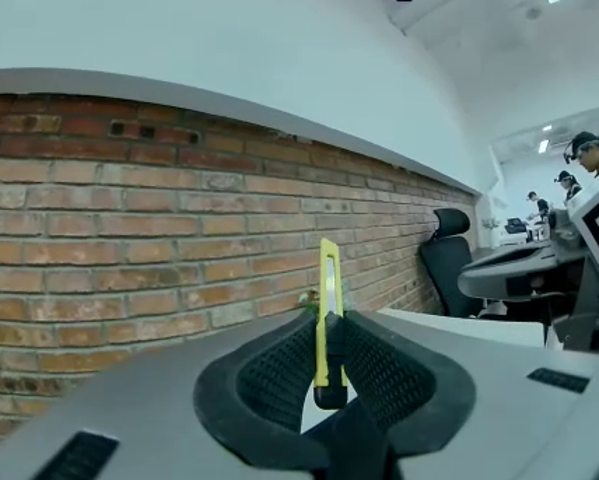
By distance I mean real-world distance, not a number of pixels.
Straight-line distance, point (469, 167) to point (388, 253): 175.5 centimeters.
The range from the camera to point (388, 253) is 94.6 centimeters.
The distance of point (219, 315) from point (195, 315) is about 5.9 centimeters.
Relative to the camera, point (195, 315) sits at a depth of 50.4 centimeters.
